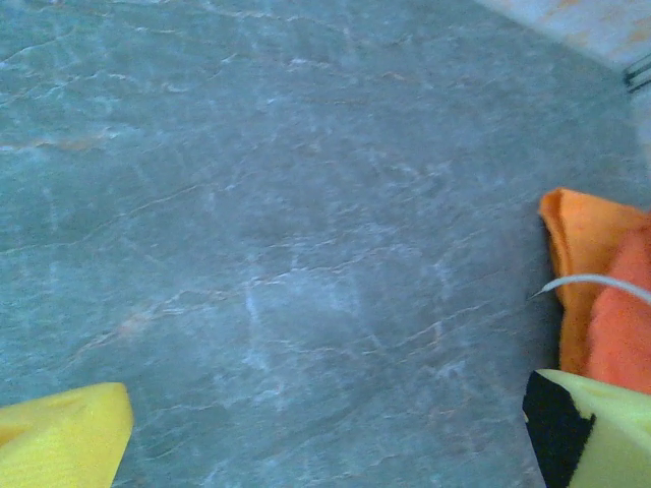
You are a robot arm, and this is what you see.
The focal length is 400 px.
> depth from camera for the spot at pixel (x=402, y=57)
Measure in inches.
13.5 inches, roughly.
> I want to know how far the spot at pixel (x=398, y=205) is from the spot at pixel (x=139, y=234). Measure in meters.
Best guess: 0.176 meters.
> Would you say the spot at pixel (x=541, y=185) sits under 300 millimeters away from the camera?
No
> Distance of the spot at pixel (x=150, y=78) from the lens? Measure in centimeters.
The depth is 23.7 centimeters.
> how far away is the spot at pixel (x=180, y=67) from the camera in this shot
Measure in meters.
Maybe 0.248 meters.
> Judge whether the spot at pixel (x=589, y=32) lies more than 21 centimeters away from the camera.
Yes
